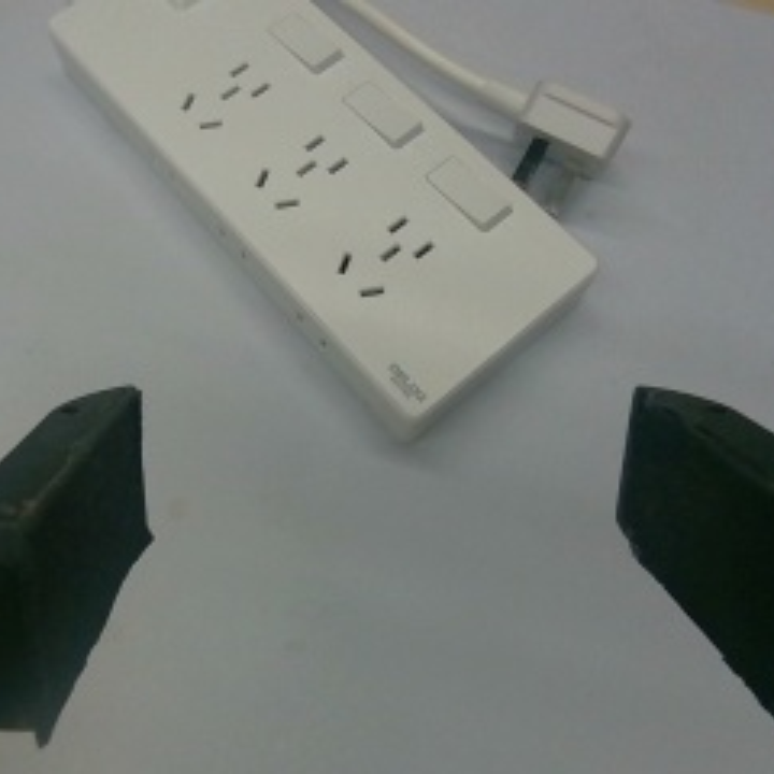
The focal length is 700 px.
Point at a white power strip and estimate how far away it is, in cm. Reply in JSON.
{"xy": [417, 266], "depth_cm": 23.1}
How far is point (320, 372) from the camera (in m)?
0.24
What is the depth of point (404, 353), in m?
0.22
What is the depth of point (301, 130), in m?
0.25
